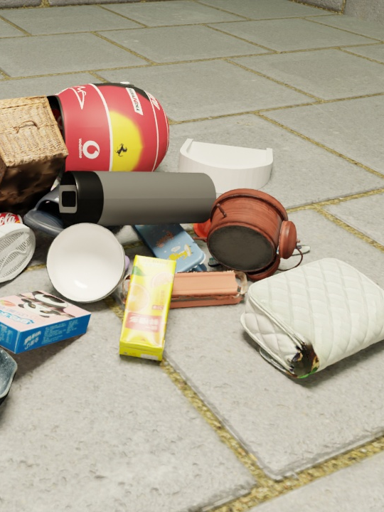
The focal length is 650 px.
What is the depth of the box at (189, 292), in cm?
94.6
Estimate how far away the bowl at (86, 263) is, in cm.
94.5
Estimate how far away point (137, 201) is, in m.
0.96
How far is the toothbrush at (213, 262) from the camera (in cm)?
106.3
